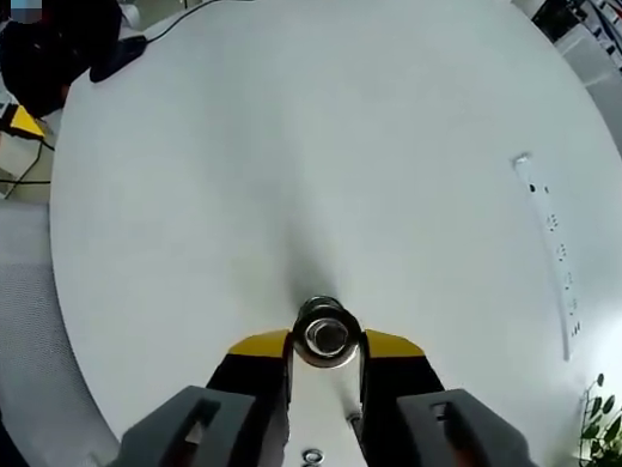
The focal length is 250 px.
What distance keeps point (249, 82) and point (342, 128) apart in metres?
0.113

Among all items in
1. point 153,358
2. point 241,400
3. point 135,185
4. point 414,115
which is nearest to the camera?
point 241,400

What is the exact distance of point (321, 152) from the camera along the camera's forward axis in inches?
8.46

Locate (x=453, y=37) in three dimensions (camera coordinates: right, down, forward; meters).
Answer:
(0.227, -0.307, 0.263)

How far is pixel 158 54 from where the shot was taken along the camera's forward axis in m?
0.238

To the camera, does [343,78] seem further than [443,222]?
Yes

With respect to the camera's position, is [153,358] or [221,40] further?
[221,40]

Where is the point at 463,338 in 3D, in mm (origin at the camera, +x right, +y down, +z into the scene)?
(140, 98, 190)

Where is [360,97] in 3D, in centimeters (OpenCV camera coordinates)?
(5.0, -13.7, 22.8)

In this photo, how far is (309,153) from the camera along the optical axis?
214mm

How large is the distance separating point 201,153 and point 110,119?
16.4 centimetres

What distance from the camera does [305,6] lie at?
0.852 ft

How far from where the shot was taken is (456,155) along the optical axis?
0.220 m

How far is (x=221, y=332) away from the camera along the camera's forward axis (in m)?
0.187

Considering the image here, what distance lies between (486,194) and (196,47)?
1.272ft

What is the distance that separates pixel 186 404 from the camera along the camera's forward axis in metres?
0.054

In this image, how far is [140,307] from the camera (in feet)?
0.612

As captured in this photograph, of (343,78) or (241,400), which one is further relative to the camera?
(343,78)

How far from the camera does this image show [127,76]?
232 mm

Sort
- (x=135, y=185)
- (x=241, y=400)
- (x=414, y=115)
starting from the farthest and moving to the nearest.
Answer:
(x=414, y=115), (x=135, y=185), (x=241, y=400)

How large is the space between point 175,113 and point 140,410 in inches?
12.40

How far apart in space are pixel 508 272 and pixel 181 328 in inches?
12.45

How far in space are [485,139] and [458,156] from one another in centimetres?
5.6
